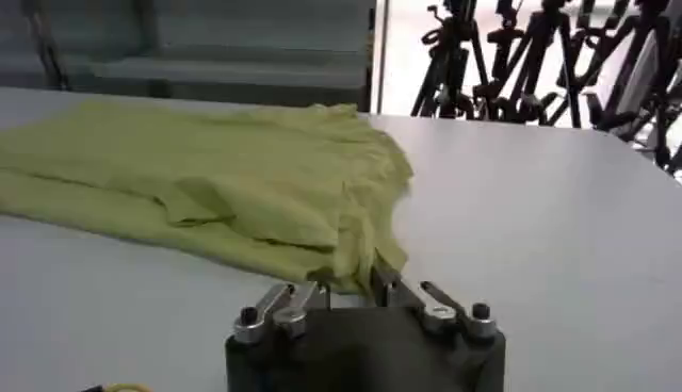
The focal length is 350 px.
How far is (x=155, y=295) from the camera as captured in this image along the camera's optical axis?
223 millimetres

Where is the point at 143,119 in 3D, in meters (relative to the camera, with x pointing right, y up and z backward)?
(-0.286, 0.117, -0.496)

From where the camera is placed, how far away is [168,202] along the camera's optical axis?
30.4 cm

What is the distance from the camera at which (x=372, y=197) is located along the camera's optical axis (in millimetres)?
321

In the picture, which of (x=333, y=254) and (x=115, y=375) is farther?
(x=333, y=254)

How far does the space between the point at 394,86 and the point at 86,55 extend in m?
1.085

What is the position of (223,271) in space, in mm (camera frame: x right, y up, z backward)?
(-84, -47, -244)

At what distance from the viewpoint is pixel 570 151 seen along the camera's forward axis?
433 mm

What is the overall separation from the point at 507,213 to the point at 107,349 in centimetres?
30.8

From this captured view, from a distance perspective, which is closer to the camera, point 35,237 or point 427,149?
point 35,237

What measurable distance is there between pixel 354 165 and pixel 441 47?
83.5cm

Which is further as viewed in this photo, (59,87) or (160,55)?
(160,55)

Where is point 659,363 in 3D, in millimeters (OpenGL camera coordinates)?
(169, -87, -189)

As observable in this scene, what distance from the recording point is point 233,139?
442 mm

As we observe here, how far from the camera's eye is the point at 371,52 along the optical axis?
896 millimetres

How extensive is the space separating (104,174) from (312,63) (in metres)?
0.940

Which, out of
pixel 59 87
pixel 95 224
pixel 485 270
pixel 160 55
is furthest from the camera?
pixel 160 55

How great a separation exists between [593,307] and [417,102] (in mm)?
1204

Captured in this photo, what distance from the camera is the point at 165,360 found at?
0.185 meters

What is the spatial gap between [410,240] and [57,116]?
54.3 centimetres

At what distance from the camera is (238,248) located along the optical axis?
259 millimetres

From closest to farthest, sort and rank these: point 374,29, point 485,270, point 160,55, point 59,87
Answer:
point 485,270 < point 374,29 < point 59,87 < point 160,55

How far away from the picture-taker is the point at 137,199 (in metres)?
0.318
